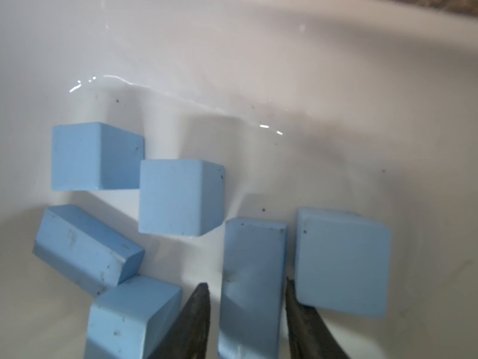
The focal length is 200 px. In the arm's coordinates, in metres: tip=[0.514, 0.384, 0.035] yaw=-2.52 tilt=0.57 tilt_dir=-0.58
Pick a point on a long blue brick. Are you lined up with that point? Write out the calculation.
Long blue brick: pixel (252, 264)
Where the gripper would land: (248, 292)
Error right in the image: about 0.002 m
Error up in the image: about 0.013 m
Image right, in the arm's axes = (cos(yaw), sin(yaw)) = (cos(-2.52), sin(-2.52)) = (-0.813, -0.582)
Image up, in the arm's axes = (-sin(yaw), cos(yaw)) = (0.582, -0.813)
Move = error right * image right + error up * image up = 0.002 * (-0.813, -0.582) + 0.013 * (0.582, -0.813) = (0.006, -0.012) m
New position = tip + move = (0.514, 0.384) + (0.006, -0.012) = (0.520, 0.372) m
Length of the move = sqrt(0.006^2 + (-0.012)^2) = 0.013 m
Lined up (within 0.02 m)? 0.013 < 0.02, so yes
